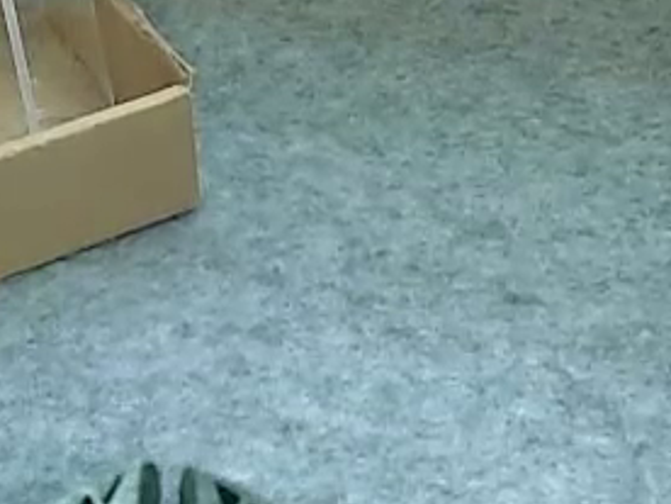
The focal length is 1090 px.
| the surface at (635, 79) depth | 36.2 cm. |
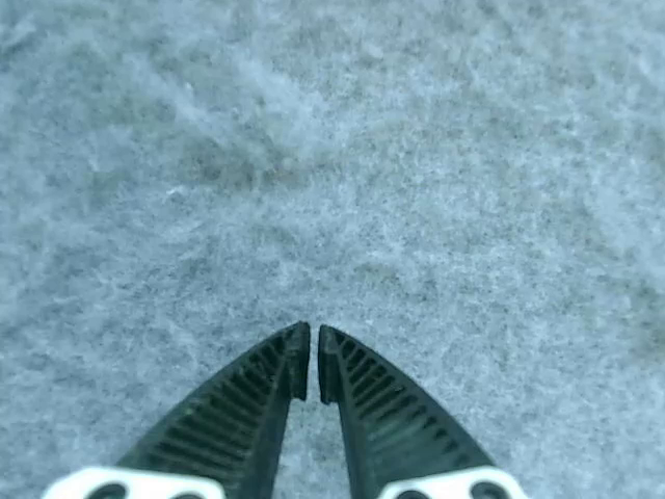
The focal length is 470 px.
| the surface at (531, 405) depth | 13.5 cm. |
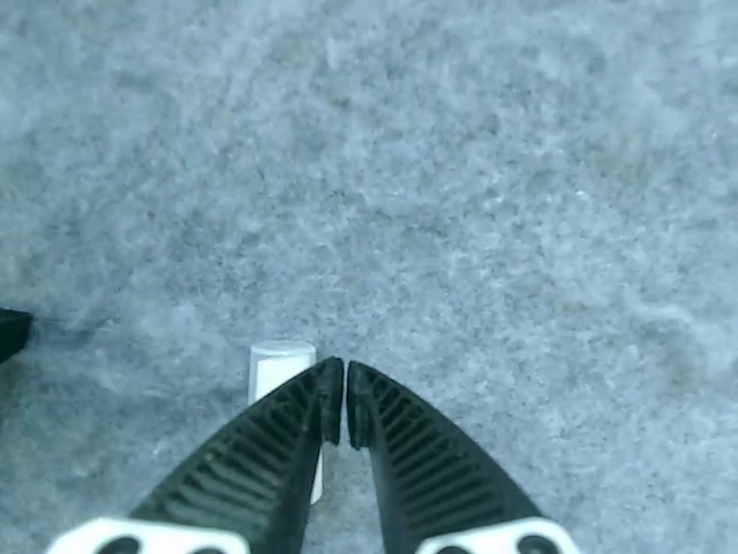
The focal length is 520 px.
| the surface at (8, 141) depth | 14.8 cm. |
